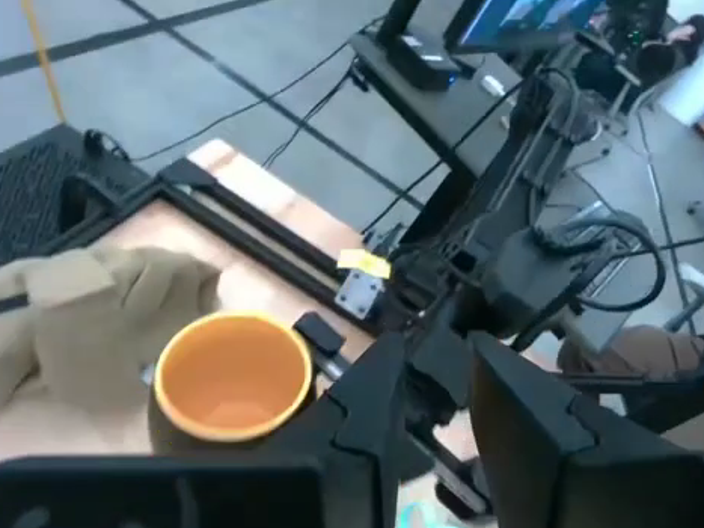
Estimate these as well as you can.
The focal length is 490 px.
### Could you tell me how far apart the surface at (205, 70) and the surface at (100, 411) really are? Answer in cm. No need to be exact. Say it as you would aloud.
two hundred forty-four centimetres

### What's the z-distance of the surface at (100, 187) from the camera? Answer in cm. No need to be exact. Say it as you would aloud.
sixty-five centimetres

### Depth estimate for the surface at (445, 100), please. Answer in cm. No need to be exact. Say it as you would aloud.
ninety-nine centimetres

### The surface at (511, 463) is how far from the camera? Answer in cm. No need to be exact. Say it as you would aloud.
seven centimetres

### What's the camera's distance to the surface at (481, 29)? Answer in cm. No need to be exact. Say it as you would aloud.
eighty-nine centimetres

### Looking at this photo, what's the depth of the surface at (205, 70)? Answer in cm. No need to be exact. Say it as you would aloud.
two hundred fifty-six centimetres

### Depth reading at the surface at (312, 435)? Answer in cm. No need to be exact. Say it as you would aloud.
six centimetres

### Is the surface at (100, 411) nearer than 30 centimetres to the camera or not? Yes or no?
no

